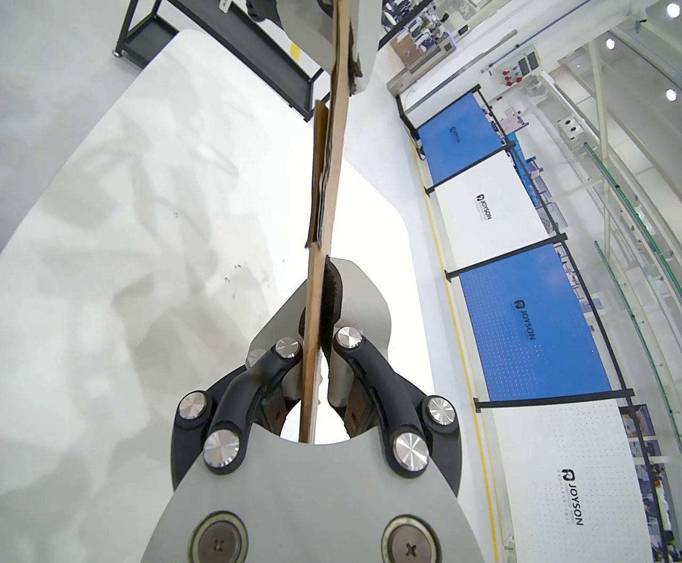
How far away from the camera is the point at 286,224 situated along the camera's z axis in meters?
0.338

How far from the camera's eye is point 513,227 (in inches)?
100.94

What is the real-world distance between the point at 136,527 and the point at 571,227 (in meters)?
5.375

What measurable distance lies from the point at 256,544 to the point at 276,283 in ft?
0.841

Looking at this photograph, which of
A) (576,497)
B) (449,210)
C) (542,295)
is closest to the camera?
(576,497)

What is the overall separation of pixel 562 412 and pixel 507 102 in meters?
4.337

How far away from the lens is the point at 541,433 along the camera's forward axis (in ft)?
6.479

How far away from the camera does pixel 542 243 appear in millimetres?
2318

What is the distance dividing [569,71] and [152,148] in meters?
6.029

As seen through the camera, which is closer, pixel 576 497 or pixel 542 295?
pixel 576 497

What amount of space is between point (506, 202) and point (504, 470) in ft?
8.625

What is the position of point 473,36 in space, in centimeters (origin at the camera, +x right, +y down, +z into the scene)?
(202.5, -315.5, 291.8)

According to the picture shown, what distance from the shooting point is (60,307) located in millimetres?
167

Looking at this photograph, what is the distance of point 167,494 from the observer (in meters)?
0.174

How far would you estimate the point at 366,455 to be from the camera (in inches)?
2.38

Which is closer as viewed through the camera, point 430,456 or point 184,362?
point 430,456

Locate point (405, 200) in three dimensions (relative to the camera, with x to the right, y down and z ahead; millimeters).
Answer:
(890, -829, 2599)

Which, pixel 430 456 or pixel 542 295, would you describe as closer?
pixel 430 456

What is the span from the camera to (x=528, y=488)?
1.912 meters

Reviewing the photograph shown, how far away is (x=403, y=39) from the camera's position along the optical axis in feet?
11.707

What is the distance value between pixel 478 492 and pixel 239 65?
2.870 metres

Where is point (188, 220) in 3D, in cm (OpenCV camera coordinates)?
(-12.6, -5.7, 24.9)

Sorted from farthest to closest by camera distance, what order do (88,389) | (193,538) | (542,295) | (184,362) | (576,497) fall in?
(542,295) > (576,497) > (184,362) > (88,389) > (193,538)
